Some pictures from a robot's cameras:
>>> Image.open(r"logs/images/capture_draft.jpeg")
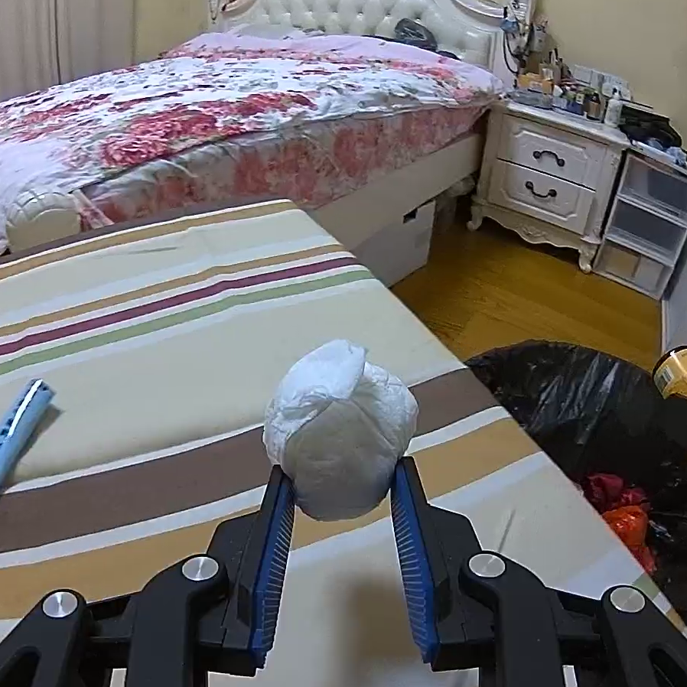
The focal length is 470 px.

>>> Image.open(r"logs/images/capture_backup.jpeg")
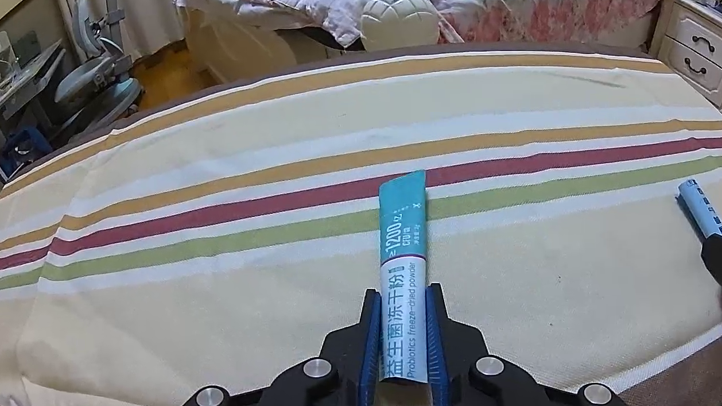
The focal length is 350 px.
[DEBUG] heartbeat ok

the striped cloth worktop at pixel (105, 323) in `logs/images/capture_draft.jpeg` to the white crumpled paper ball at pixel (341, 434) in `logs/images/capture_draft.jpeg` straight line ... 212 mm
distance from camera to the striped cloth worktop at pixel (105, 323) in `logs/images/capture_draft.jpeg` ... 261 mm
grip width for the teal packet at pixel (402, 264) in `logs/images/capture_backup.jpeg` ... 16 mm
